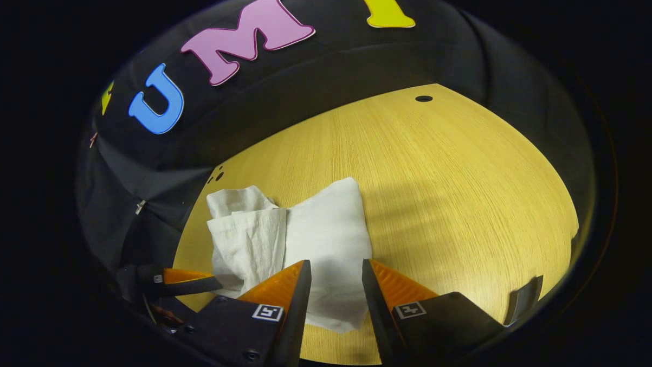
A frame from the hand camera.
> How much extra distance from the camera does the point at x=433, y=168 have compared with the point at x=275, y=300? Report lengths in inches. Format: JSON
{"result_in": 6.0}
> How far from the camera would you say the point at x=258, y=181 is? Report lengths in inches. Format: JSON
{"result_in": 17.7}
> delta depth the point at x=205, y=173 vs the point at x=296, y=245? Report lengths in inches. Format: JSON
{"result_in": 19.0}
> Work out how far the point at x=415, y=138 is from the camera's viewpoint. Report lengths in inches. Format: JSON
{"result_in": 11.6}
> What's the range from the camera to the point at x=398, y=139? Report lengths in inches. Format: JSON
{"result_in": 12.4}
